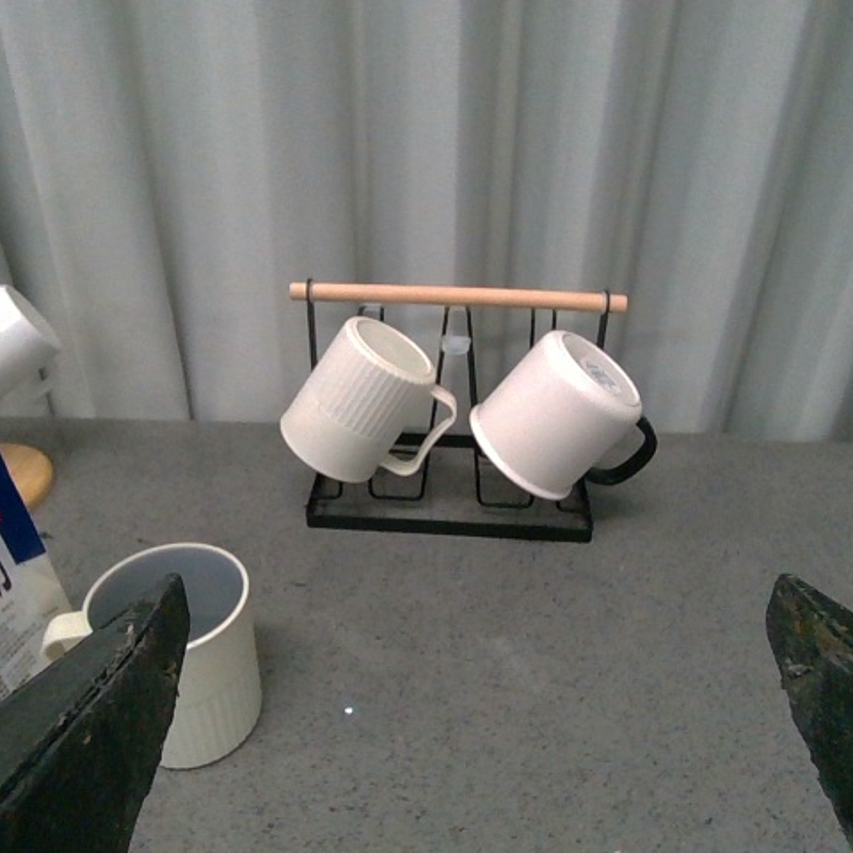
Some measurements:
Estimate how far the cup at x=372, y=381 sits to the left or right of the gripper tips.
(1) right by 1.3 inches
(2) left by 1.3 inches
(2)
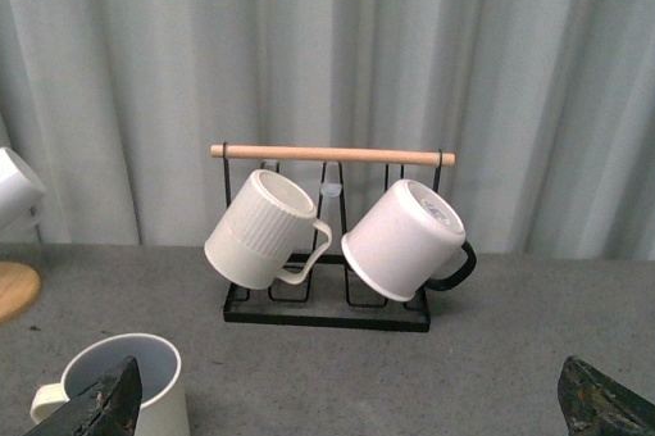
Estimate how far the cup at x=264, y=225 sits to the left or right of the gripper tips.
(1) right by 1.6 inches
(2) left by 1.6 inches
(2)
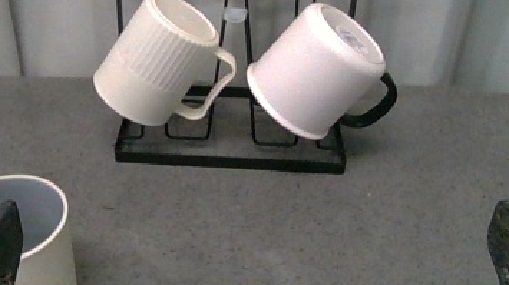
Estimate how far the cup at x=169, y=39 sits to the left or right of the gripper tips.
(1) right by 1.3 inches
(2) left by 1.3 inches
(2)
